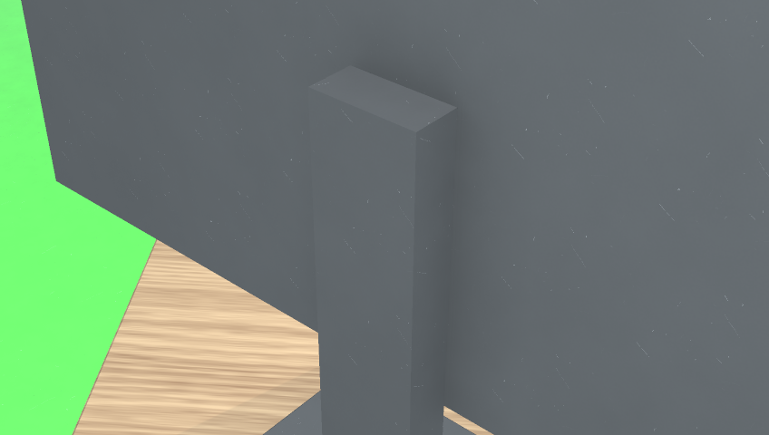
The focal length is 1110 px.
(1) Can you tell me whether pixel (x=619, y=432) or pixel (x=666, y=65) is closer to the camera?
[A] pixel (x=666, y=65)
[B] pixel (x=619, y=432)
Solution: [A] pixel (x=666, y=65)
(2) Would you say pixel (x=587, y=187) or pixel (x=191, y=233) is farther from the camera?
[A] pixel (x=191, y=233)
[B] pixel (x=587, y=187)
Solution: [A] pixel (x=191, y=233)
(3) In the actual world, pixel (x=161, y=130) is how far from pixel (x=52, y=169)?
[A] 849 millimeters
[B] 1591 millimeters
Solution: [B] 1591 millimeters
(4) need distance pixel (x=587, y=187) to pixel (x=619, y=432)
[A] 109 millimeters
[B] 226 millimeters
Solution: [A] 109 millimeters
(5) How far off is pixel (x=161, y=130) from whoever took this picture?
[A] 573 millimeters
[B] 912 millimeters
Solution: [A] 573 millimeters
